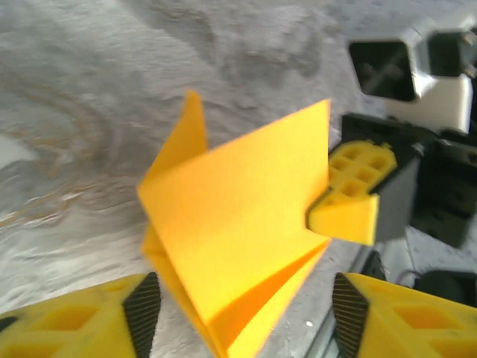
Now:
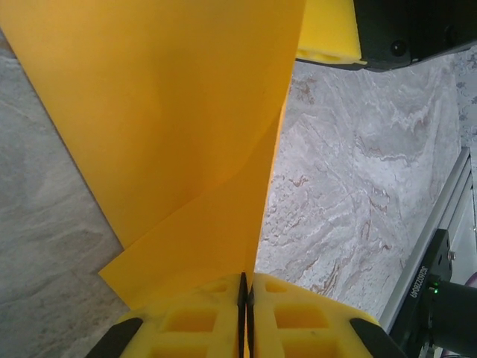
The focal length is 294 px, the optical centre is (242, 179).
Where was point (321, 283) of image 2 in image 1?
hidden
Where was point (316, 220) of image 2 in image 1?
hidden
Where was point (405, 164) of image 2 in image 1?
hidden
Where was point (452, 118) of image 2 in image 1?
hidden
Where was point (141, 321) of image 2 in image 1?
on the gripper
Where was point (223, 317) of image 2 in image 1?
on the gripper
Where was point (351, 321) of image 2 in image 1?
on the gripper
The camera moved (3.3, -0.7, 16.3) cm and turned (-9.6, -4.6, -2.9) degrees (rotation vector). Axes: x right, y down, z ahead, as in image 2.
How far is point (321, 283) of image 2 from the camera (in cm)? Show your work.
In image 1: hidden, so can't triangulate
Depth: about 17.0 cm
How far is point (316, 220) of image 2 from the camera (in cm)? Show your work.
In image 1: hidden, so can't triangulate
Depth: about 16.4 cm
